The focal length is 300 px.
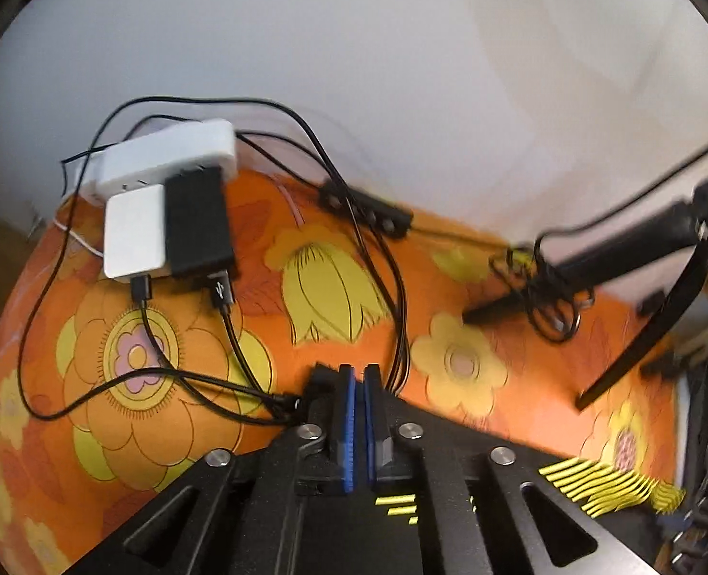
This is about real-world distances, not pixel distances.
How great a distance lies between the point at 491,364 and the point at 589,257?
0.10 meters

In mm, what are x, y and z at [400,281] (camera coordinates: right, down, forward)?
(31, -4, 193)

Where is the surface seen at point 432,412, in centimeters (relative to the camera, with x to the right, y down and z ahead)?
(4.5, 7.2, 15.5)

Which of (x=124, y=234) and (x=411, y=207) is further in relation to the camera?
(x=411, y=207)

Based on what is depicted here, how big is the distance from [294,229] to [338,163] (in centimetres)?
5.9

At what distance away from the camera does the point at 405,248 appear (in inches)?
8.32

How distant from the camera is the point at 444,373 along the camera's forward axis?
0.555 ft

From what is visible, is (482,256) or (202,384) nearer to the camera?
(202,384)

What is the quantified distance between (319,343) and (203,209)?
0.337 feet

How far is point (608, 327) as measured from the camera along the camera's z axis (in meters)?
0.22

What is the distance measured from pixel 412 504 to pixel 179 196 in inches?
8.60

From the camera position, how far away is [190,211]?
0.14 m

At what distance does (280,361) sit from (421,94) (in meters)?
0.18

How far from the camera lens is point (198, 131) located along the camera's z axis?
0.474 ft

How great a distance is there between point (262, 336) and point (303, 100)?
15.2cm

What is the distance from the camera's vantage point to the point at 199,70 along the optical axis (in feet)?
0.47

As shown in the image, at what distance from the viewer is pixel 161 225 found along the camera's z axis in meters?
0.14

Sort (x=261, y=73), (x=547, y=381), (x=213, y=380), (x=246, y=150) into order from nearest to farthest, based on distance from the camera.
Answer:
1. (x=213, y=380)
2. (x=261, y=73)
3. (x=547, y=381)
4. (x=246, y=150)

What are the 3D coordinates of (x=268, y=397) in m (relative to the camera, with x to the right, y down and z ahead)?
(-0.042, 0.054, 0.133)

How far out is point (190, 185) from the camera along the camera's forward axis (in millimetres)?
147

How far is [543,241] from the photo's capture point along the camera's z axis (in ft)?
0.73

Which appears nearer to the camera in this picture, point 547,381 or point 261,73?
point 261,73

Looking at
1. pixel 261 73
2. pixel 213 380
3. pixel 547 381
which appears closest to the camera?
pixel 213 380
